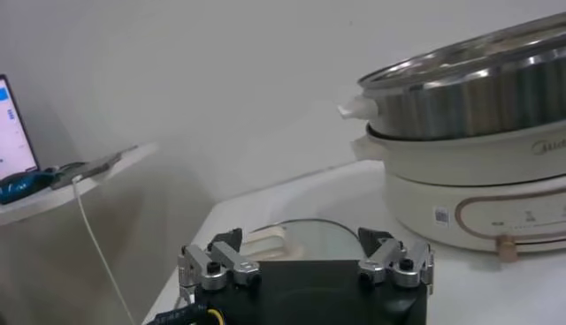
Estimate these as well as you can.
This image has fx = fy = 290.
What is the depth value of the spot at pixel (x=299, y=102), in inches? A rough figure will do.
around 28 inches

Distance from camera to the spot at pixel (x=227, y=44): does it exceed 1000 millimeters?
nope

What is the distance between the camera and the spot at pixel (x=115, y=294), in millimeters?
around 920 millimeters

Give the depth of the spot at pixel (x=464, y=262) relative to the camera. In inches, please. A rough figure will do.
around 13 inches

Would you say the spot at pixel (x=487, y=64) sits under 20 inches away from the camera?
yep

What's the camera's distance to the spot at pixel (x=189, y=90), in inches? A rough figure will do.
around 28 inches

